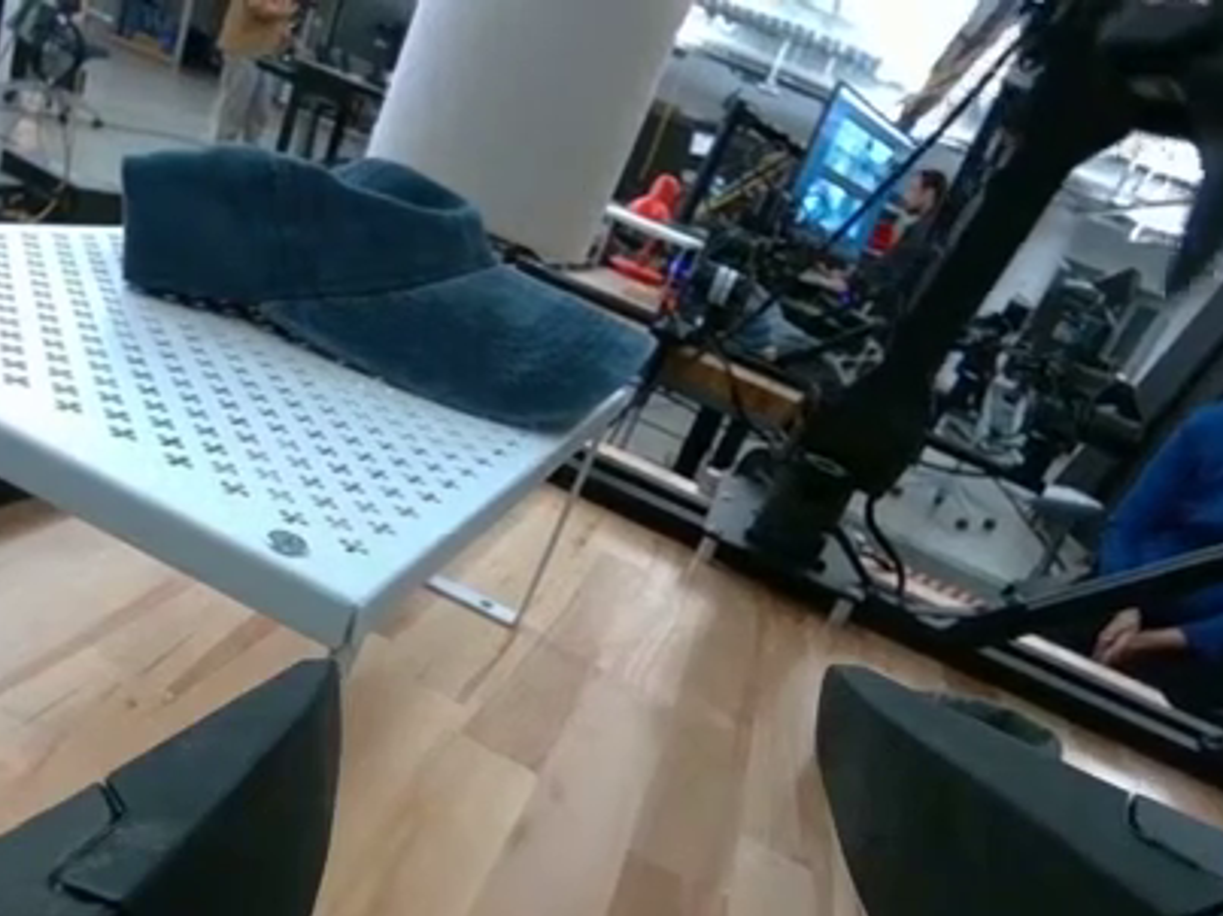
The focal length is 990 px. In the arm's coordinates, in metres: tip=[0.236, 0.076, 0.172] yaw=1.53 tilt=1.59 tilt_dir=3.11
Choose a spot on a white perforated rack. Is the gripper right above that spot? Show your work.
White perforated rack: at (286, 474)
Where the gripper would land: below the image
Error right in the image ≈ -0.058 m
Error up in the image ≈ 0.151 m
Image right, in the arm's axes = (cos(yaw), sin(yaw)) = (cos(1.53), sin(1.53)) = (0.041, 0.999)
Image up, in the arm's axes = (-sin(yaw), cos(yaw)) = (-0.999, 0.041)
Move = error right · image right + error up · image up = -0.058 · (0.041, 0.999) + 0.151 · (-0.999, 0.041) = (-0.153, -0.052) m
Goal = tip + move = (0.236, 0.076) + (-0.153, -0.052) = (0.083, 0.024) m
Length of the move = √((-0.153)² + (-0.052)²) = 0.162 m
Lined up (within 0.02 m)? 0.162 ≥ 0.02, so no
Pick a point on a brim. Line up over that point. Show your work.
Brim: at (490, 344)
Where the gripper would land: below the image
Error right in the image ≈ -0.015 m
Error up in the image ≈ 0.281 m
Image right, in the arm's axes = (cos(yaw), sin(yaw)) = (cos(1.53), sin(1.53)) = (0.041, 0.999)
Image up, in the arm's axes = (-sin(yaw), cos(yaw)) = (-0.999, 0.041)
Move = error right · image right + error up · image up = -0.015 · (0.041, 0.999) + 0.281 · (-0.999, 0.041) = (-0.281, -0.003) m
Goal = tip + move = (0.236, 0.076) + (-0.281, -0.003) = (-0.045, 0.073) m
Length of the move = √((-0.281)² + (-0.003)²) = 0.281 m
Already lined up (within 0.02 m)? 0.281 ≥ 0.02, so no
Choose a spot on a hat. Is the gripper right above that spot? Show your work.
Hat: at (347, 247)
Where the gripper would land: below the image
Error right in the image ≈ -0.077 m
Error up in the image ≈ 0.283 m
Image right, in the arm's axes = (cos(yaw), sin(yaw)) = (cos(1.53), sin(1.53)) = (0.041, 0.999)
Image up, in the arm's axes = (-sin(yaw), cos(yaw)) = (-0.999, 0.041)
Move = error right · image right + error up · image up = -0.077 · (0.041, 0.999) + 0.283 · (-0.999, 0.041) = (-0.286, -0.065) m
Goal = tip + move = (0.236, 0.076) + (-0.286, -0.065) = (-0.050, 0.011) m
Length of the move = √((-0.286)² + (-0.065)²) = 0.293 m
Lined up (within 0.02 m)? 0.293 ≥ 0.02, so no
